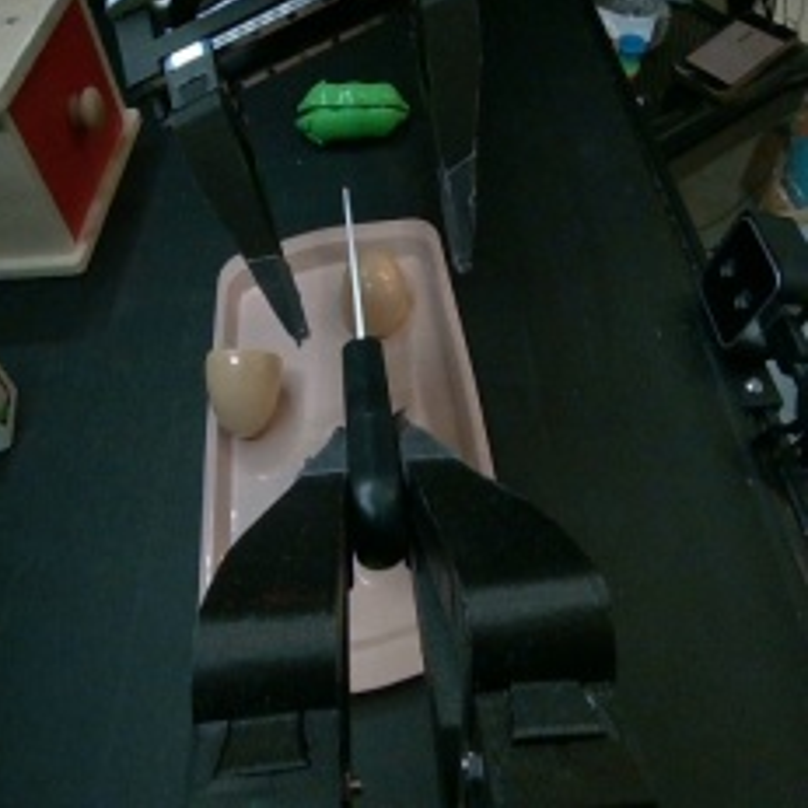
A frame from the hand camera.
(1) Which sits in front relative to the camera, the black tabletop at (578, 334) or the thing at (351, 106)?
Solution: the black tabletop
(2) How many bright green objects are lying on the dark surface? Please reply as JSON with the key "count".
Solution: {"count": 1}
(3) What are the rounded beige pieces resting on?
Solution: The rounded beige pieces are resting on a pale pink tray.
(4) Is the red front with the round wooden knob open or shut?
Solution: It's shut.
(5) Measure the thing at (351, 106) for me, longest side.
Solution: 8.2 cm
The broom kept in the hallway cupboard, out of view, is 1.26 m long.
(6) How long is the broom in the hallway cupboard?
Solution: The broom in the hallway cupboard is 1.26 m long.
